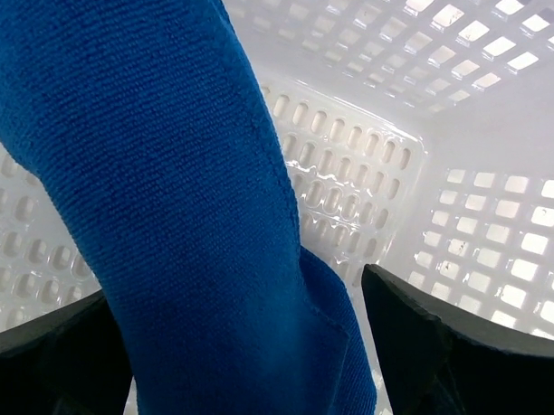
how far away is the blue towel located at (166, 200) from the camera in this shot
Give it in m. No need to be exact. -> 0.08 metres, roughly.
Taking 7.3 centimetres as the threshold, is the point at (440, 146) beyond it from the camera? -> yes
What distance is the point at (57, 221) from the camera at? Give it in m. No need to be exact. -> It's roughly 0.15 metres from the lens.
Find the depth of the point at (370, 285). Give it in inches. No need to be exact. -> 5 inches or so.
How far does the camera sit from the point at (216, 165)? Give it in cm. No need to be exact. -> The camera is 8 centimetres from the point at (216, 165).
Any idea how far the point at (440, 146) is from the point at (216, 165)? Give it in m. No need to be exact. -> About 0.13 metres.
